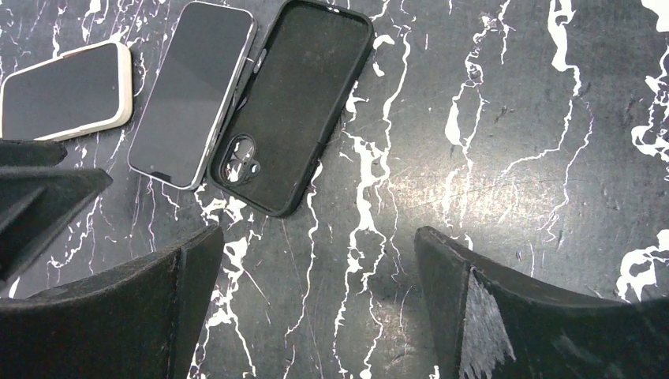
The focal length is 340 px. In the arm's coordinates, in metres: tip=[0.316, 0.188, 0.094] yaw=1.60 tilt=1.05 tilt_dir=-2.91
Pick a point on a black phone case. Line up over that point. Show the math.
Black phone case: pixel (289, 133)
Going straight down, the gripper lands at: (361, 236)
Error right in the picture ≈ -0.050 m
Error up in the picture ≈ 0.071 m
Picture right, in the arm's axes = (cos(yaw), sin(yaw)) = (cos(1.60), sin(1.60)) = (-0.029, 1.000)
Picture up, in the arm's axes = (-sin(yaw), cos(yaw)) = (-1.000, -0.029)
Move = error right · picture right + error up · picture up = -0.050 · (-0.029, 1.000) + 0.071 · (-1.000, -0.029) = (-0.070, -0.052) m
Goal = tip + move = (0.316, 0.188) + (-0.070, -0.052) = (0.246, 0.136) m
Distance to move = √((-0.070)² + (-0.052)²) = 0.087 m
Lined up to begin with (within 0.02 m)? 0.087 ≥ 0.02, so no
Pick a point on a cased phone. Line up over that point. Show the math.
Cased phone: pixel (65, 96)
Going straight down, the gripper lands at: (361, 236)
Error right in the picture ≈ -0.265 m
Error up in the picture ≈ 0.126 m
Picture right, in the arm's axes = (cos(yaw), sin(yaw)) = (cos(1.60), sin(1.60)) = (-0.029, 1.000)
Picture up, in the arm's axes = (-sin(yaw), cos(yaw)) = (-1.000, -0.029)
Move = error right · picture right + error up · picture up = -0.265 · (-0.029, 1.000) + 0.126 · (-1.000, -0.029) = (-0.118, -0.269) m
Goal = tip + move = (0.316, 0.188) + (-0.118, -0.269) = (0.198, -0.081) m
Distance to move = √((-0.118)² + (-0.269)²) = 0.294 m
Lined up to begin with (within 0.02 m)? 0.294 ≥ 0.02, so no
